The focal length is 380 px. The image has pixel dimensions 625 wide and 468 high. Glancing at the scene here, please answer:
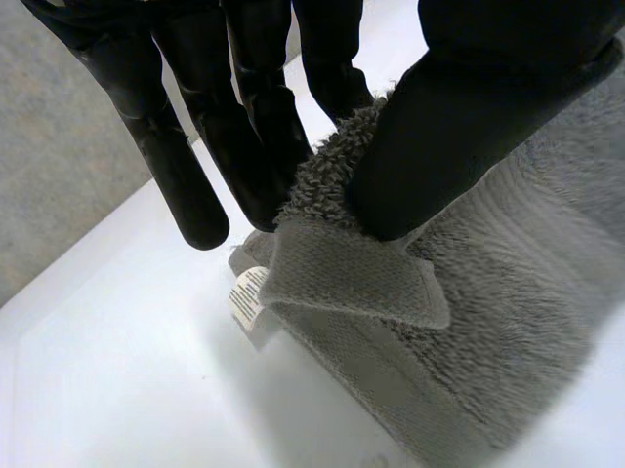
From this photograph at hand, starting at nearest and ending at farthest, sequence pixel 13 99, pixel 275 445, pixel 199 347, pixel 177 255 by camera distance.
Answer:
1. pixel 275 445
2. pixel 199 347
3. pixel 177 255
4. pixel 13 99

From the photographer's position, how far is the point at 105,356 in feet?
1.069

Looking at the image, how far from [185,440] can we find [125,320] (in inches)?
6.52

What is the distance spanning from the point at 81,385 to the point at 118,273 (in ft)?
0.470

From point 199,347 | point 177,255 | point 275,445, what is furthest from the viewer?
point 177,255

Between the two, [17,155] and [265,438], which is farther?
[17,155]

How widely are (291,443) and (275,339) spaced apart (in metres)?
0.066

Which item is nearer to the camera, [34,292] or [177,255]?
[177,255]

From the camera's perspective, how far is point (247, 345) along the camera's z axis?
0.825 feet

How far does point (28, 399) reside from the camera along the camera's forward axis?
33.9 centimetres

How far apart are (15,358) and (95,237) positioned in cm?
19.4

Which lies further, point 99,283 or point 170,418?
point 99,283

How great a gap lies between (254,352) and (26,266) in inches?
19.44

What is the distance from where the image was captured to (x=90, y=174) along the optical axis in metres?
0.569

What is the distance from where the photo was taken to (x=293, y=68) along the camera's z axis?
0.662 m

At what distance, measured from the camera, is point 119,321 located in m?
0.354

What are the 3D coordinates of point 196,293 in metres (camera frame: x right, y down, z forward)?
(-0.098, 0.048, 0.323)

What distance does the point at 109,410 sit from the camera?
0.902ft

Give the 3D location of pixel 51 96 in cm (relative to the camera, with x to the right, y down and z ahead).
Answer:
(-35.7, -19.3, 51.7)

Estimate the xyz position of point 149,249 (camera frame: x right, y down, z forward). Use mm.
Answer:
(-185, 13, 431)

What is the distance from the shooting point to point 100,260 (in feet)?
1.578

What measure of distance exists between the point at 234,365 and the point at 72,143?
1.555ft

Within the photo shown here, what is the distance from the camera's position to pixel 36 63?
19.64 inches
